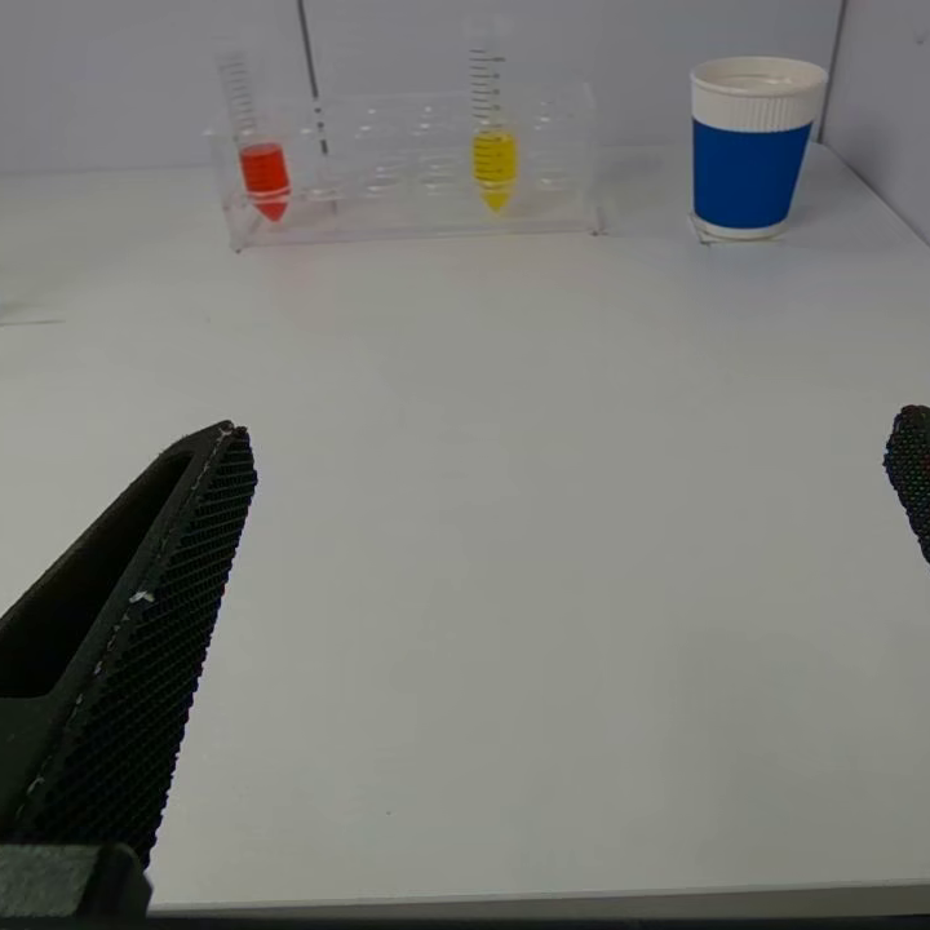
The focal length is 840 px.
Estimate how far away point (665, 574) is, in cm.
29.8
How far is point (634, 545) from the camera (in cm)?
30.9
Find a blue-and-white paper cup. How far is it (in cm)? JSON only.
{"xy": [754, 94], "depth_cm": 45.8}
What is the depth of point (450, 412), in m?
0.384
